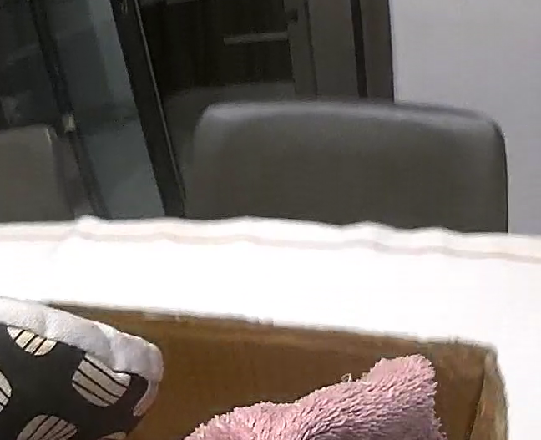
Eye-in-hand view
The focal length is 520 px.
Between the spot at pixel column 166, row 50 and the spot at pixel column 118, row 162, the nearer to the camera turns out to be the spot at pixel column 118, row 162.
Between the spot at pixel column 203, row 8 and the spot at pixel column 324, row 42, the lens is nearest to the spot at pixel column 324, row 42.
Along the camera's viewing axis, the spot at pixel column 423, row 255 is 0.5 metres out.
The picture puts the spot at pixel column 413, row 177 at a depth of 0.5 metres.
